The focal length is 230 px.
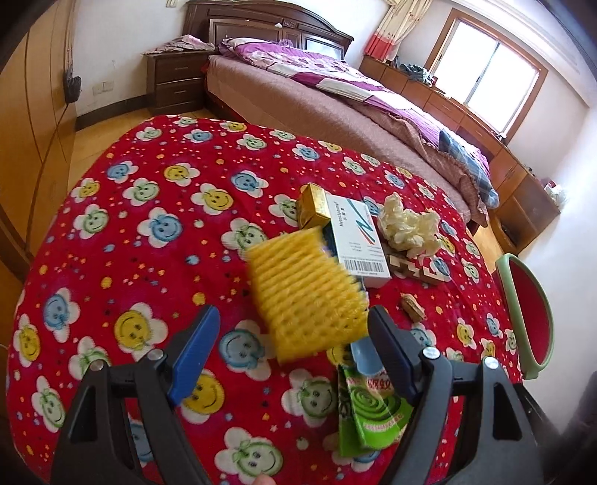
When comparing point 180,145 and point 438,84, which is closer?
point 180,145

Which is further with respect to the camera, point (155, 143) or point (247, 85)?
point (247, 85)

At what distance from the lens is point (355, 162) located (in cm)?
32.2

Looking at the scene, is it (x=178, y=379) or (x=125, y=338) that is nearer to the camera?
(x=178, y=379)

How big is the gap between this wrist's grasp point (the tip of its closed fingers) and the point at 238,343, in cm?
4.4

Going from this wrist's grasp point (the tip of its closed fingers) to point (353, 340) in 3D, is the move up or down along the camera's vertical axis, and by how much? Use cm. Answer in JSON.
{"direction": "down", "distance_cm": 1.9}

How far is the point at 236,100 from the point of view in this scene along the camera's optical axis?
1.143 m

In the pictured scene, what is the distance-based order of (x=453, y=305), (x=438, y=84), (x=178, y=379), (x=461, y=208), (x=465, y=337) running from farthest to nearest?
(x=438, y=84) > (x=461, y=208) > (x=453, y=305) > (x=465, y=337) > (x=178, y=379)

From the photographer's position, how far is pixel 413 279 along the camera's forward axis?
0.687 feet

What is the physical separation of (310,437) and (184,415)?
0.076 m

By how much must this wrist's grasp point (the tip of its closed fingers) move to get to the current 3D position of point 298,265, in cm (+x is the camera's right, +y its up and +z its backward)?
(0.2, 2.3, -1.3)

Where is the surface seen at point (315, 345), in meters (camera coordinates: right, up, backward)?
(0.011, -0.054, -0.117)

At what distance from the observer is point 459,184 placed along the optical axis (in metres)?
0.653

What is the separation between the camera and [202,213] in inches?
7.30

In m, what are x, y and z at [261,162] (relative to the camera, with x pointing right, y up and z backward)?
(-0.041, 0.098, -0.252)

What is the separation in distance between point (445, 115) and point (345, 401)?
3.246m

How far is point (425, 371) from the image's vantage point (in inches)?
2.53

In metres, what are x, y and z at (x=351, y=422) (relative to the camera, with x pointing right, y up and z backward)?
(0.031, -0.099, -0.098)

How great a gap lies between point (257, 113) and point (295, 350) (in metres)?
1.242

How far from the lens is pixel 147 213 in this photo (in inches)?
6.60

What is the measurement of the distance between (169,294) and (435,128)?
1738 millimetres

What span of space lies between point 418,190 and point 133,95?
2.040 metres

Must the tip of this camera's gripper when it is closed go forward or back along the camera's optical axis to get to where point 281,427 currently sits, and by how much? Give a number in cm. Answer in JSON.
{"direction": "back", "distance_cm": 2.6}

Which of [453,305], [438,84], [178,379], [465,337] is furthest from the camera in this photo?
[438,84]

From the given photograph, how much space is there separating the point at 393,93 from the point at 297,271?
228.8 cm

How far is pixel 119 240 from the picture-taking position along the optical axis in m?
0.144

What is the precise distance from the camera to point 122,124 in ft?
3.749
